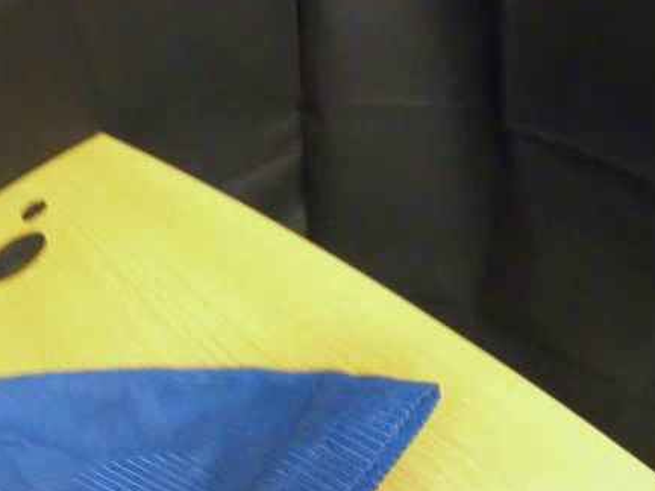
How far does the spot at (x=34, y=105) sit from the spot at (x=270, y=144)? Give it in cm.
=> 35.6
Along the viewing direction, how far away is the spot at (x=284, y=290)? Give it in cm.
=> 25.4
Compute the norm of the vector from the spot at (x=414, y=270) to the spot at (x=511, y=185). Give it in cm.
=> 24.3
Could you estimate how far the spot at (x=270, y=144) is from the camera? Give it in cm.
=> 71.2
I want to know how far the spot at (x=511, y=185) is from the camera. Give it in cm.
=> 56.6
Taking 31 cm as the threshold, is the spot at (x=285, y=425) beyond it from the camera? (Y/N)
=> N
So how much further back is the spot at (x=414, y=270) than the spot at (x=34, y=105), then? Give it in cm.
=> 32.6
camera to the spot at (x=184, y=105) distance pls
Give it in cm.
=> 56.9
